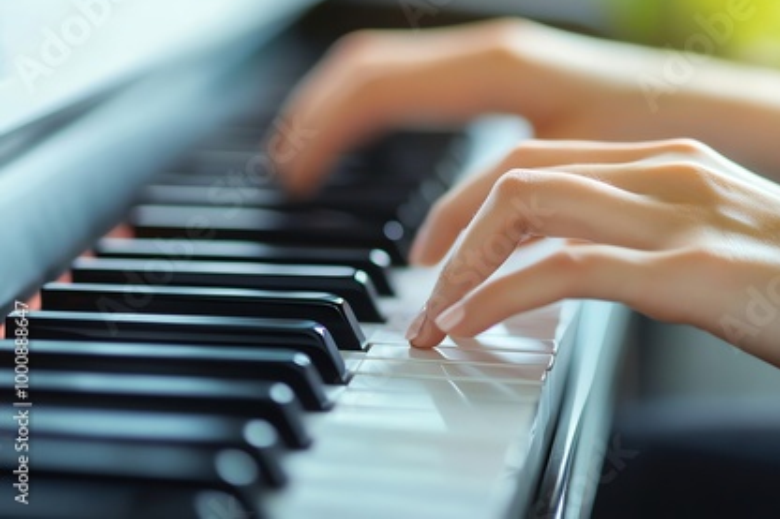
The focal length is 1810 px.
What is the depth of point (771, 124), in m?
0.662
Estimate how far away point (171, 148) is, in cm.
64.1
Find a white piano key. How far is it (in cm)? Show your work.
Position in the image: (449, 386)
Edges: (349, 383), (540, 392)
Size in pixels = √((540 − 349)² + (392 − 383)²) = 191 px
Actual size ≈ 4.8 cm
Depth = focal length × actual size / size in pixels = 1810 × 4.8 / 191 = 45.5 cm
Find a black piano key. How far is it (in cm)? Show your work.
Position in the image: (194, 334)
Edges: (10, 319), (336, 349)
Size in pixels = √((336 − 10)² + (349 − 319)²) = 327 px
Actual size ≈ 8.5 cm
Depth = focal length × actual size / size in pixels = 1810 × 8.5 / 327 = 47.0 cm
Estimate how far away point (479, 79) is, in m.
0.666
